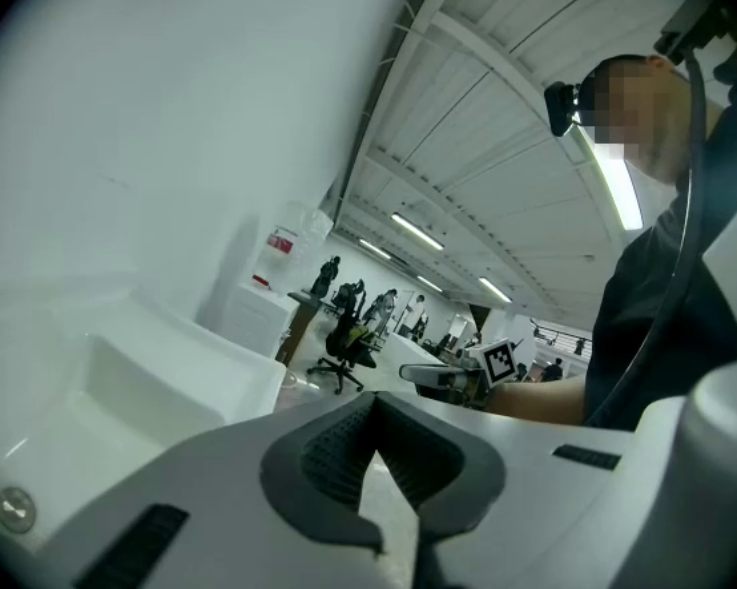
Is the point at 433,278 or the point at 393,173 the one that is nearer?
the point at 393,173

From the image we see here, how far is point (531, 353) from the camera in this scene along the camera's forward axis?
4.618 metres

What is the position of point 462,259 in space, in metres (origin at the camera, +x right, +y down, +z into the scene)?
(2.298, -0.856, 4.662)

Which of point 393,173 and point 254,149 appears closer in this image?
point 254,149

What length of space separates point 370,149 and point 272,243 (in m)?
2.414

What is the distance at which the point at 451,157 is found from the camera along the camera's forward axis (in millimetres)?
2008

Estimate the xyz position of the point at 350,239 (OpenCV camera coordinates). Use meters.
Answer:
(-0.458, -1.388, 5.038)

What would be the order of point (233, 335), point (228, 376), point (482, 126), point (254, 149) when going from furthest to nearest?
1. point (482, 126)
2. point (233, 335)
3. point (254, 149)
4. point (228, 376)

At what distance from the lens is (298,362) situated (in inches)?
89.86

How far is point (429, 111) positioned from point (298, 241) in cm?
192.4

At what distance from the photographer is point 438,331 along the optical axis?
5328 millimetres

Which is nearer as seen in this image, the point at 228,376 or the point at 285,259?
the point at 228,376

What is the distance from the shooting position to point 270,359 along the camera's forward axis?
49.1cm

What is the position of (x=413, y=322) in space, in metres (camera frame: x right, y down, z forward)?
(1.083, 0.682, 4.824)

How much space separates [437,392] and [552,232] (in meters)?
3.080

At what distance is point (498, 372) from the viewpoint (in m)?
0.280

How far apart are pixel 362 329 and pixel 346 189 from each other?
9.511ft

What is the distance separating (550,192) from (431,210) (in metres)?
1.994

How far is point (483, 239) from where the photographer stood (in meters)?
3.041

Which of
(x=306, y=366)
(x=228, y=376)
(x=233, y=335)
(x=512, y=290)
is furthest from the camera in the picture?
(x=512, y=290)

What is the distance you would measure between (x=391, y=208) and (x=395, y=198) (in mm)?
462

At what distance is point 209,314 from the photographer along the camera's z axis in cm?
98.8

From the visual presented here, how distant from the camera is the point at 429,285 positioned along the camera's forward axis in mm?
5207
